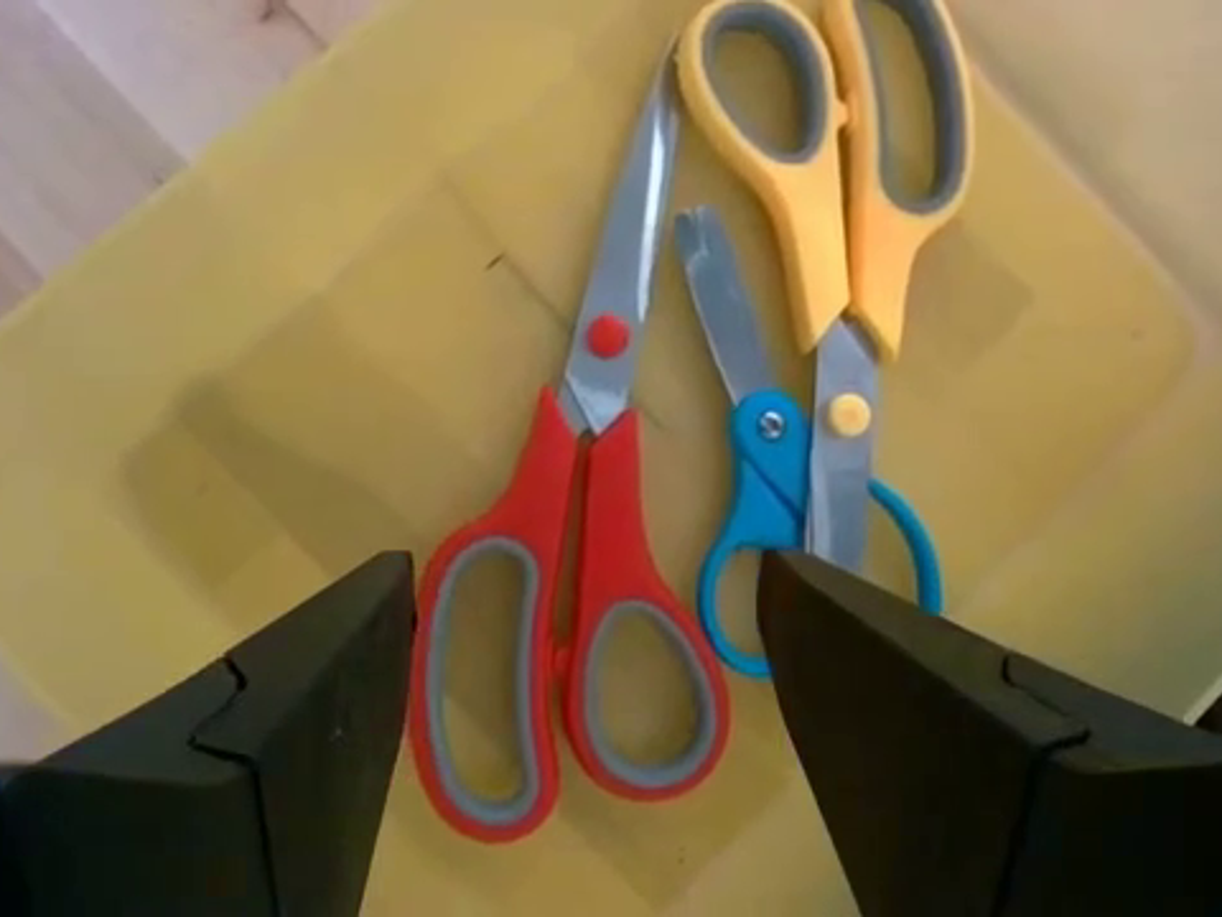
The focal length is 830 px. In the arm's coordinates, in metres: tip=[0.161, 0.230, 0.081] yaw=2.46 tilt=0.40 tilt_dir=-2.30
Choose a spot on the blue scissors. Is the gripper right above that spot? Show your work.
Blue scissors: pixel (767, 520)
Going straight down, the gripper lands at: (565, 545)
Gap right in the picture ~ 0.048 m
Gap up in the picture ~ 0.006 m
Picture right, in the arm's axes = (cos(yaw), sin(yaw)) = (cos(2.46), sin(2.46)) = (-0.777, 0.630)
Picture up, in the arm's axes = (-sin(yaw), cos(yaw)) = (-0.630, -0.777)
Move = gap right * picture right + gap up * picture up = 0.048 * (-0.777, 0.630) + 0.006 * (-0.630, -0.777) = (-0.041, 0.026) m
Goal = tip + move = (0.161, 0.230) + (-0.041, 0.026) = (0.120, 0.256) m
Distance to move = sqrt((-0.041)**2 + 0.026**2) = 0.049 m
Lined up (within 0.02 m)? 0.049 >= 0.02, so no
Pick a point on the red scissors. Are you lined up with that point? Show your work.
Red scissors: pixel (518, 531)
Going straight down, the gripper lands at: (565, 545)
Gap right in the picture ~ -0.010 m
Gap up in the picture ~ 0.003 m
Picture right, in the arm's axes = (cos(yaw), sin(yaw)) = (cos(2.46), sin(2.46)) = (-0.777, 0.630)
Picture up, in the arm's axes = (-sin(yaw), cos(yaw)) = (-0.630, -0.777)
Move = gap right * picture right + gap up * picture up = -0.010 * (-0.777, 0.630) + 0.003 * (-0.630, -0.777) = (0.006, -0.009) m
Goal = tip + move = (0.161, 0.230) + (0.006, -0.009) = (0.167, 0.221) m
Distance to move = sqrt(0.006**2 + (-0.009)**2) = 0.011 m
Lined up (within 0.02 m)? 0.011 < 0.02, so yes
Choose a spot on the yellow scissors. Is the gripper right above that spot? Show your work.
Yellow scissors: pixel (851, 225)
Going straight down, the gripper lands at: (565, 545)
Gap right in the picture ~ 0.071 m
Gap up in the picture ~ 0.078 m
Picture right, in the arm's axes = (cos(yaw), sin(yaw)) = (cos(2.46), sin(2.46)) = (-0.777, 0.630)
Picture up, in the arm's axes = (-sin(yaw), cos(yaw)) = (-0.630, -0.777)
Move = gap right * picture right + gap up * picture up = 0.071 * (-0.777, 0.630) + 0.078 * (-0.630, -0.777) = (-0.104, -0.016) m
Goal = tip + move = (0.161, 0.230) + (-0.104, -0.016) = (0.057, 0.214) m
Distance to move = sqrt((-0.104)**2 + (-0.016)**2) = 0.105 m
Lined up (within 0.02 m)? 0.105 >= 0.02, so no
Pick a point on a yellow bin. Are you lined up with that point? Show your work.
Yellow bin: pixel (230, 419)
Going straight down, the gripper lands at: (565, 545)
Gap right in the picture ~ -0.079 m
Gap up in the picture ~ 0.030 m
Picture right, in the arm's axes = (cos(yaw), sin(yaw)) = (cos(2.46), sin(2.46)) = (-0.777, 0.630)
Picture up, in the arm's axes = (-sin(yaw), cos(yaw)) = (-0.630, -0.777)
Move = gap right * picture right + gap up * picture up = -0.079 * (-0.777, 0.630) + 0.030 * (-0.630, -0.777) = (0.042, -0.073) m
Goal = tip + move = (0.161, 0.230) + (0.042, -0.073) = (0.203, 0.157) m
Distance to move = sqrt(0.042**2 + (-0.073)**2) = 0.084 m
Lined up (within 0.02 m)? 0.084 >= 0.02, so no
